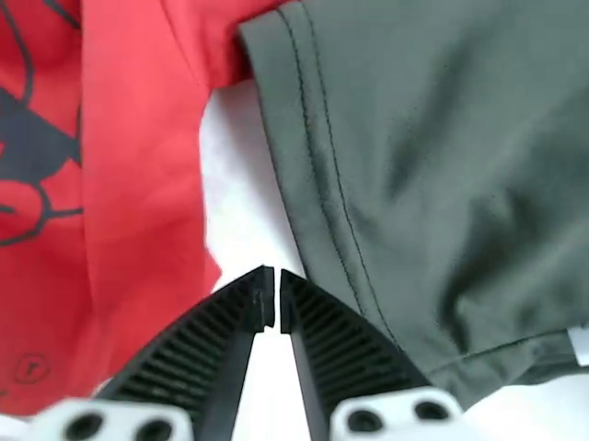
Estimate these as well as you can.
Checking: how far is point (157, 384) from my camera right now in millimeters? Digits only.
84
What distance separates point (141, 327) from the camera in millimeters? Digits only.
146
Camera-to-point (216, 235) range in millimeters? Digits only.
159
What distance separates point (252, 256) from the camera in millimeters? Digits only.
160
